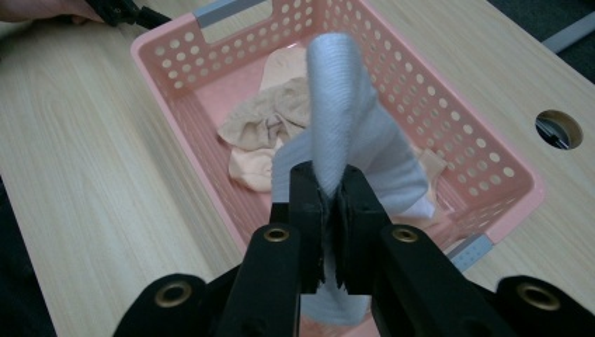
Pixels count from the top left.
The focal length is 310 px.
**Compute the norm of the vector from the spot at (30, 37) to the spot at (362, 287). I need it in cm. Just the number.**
48.7

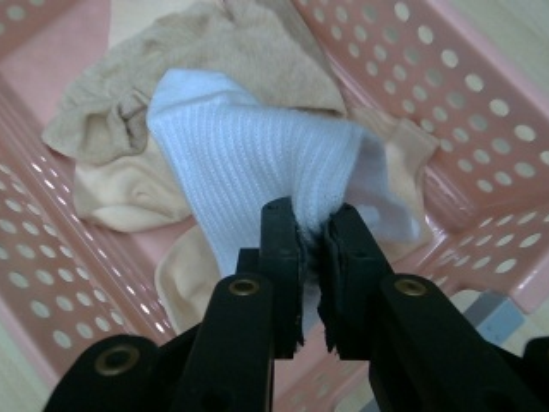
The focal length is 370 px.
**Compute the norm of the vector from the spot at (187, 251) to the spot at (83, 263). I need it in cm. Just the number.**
5.8

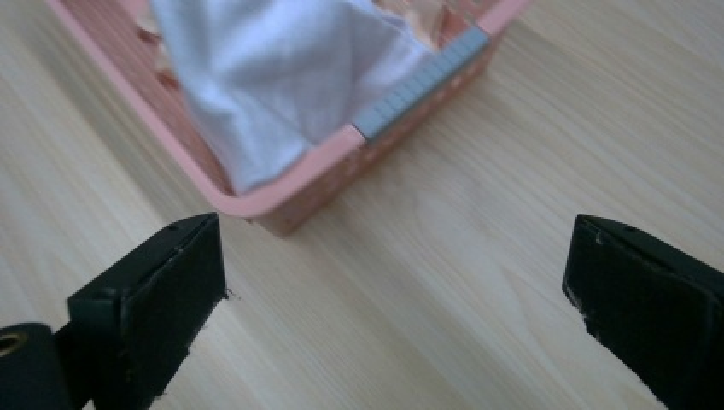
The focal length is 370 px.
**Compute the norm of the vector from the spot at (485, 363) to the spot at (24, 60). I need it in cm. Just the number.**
38.3

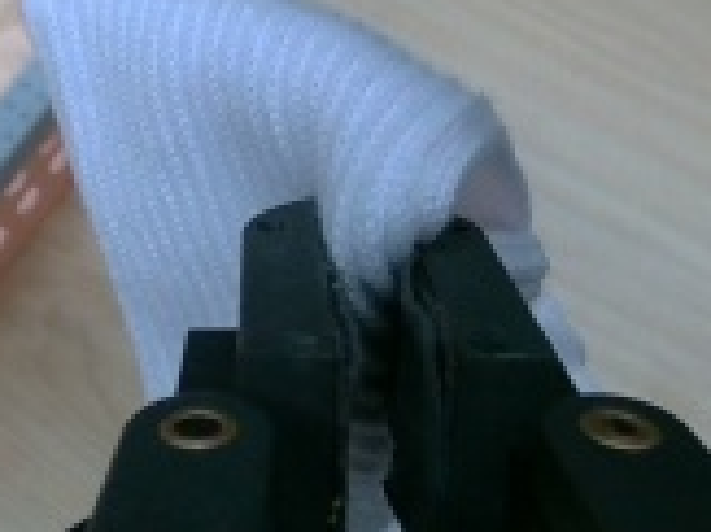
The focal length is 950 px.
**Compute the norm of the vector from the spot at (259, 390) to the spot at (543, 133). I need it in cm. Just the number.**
24.4

